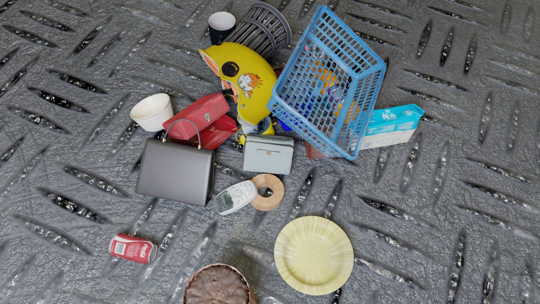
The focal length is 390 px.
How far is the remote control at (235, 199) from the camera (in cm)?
96.6
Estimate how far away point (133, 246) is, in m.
0.869
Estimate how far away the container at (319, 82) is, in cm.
98.0
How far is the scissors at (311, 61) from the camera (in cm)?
122.7
